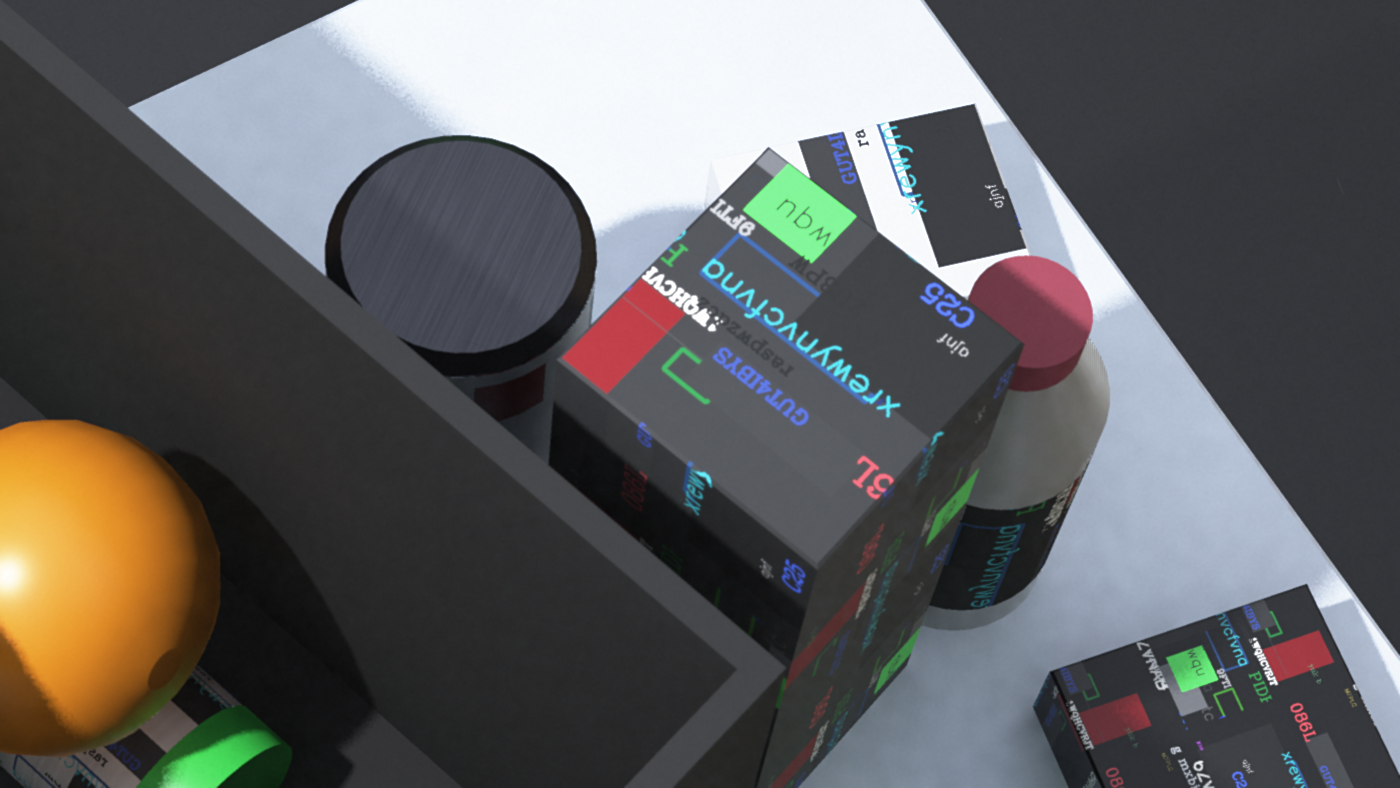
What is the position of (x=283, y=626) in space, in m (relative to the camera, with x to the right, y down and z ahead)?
(-0.111, 0.062, 0.875)

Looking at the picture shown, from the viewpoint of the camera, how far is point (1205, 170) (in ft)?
6.21

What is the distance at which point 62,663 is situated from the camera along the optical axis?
0.74 m

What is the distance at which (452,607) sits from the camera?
75.5 centimetres

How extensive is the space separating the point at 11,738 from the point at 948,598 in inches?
9.96

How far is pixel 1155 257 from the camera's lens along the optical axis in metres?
1.86

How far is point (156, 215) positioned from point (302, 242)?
223 millimetres

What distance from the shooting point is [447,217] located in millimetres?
799

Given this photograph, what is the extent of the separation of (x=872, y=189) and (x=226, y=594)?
21.0cm

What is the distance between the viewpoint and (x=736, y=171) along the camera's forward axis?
91.8cm

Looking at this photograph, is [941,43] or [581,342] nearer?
[581,342]

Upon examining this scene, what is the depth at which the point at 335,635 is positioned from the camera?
0.84m

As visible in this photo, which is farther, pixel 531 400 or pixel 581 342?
pixel 531 400

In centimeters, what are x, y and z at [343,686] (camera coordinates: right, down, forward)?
(-9.4, 7.7, 87.1)

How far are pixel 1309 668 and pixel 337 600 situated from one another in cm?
25.5

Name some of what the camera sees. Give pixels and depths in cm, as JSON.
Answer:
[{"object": "box", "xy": [789, 437], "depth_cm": 69.7}]

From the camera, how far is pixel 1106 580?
2.966 ft

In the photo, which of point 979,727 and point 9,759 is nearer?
point 9,759
